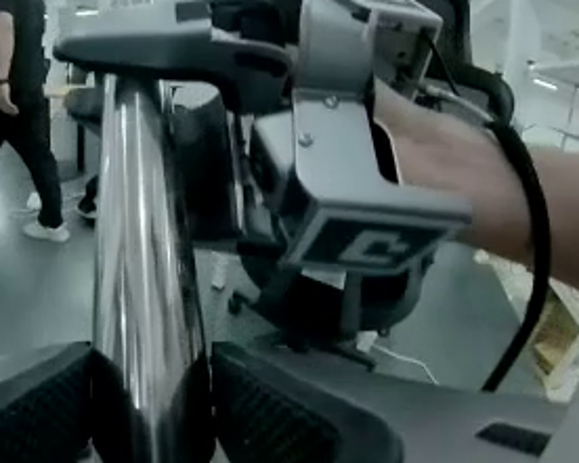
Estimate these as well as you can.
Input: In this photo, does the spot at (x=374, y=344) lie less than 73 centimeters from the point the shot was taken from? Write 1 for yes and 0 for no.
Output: 0
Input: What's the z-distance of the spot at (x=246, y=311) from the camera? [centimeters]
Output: It's roughly 148.0 centimeters from the lens.
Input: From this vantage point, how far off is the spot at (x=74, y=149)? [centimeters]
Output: Looks like 286.5 centimeters.
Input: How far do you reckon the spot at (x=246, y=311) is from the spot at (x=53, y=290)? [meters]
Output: Estimated: 0.900 meters.
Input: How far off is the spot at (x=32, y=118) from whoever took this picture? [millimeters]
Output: The depth is 1180 millimeters.
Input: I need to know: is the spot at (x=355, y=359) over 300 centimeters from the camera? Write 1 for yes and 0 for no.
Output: 0
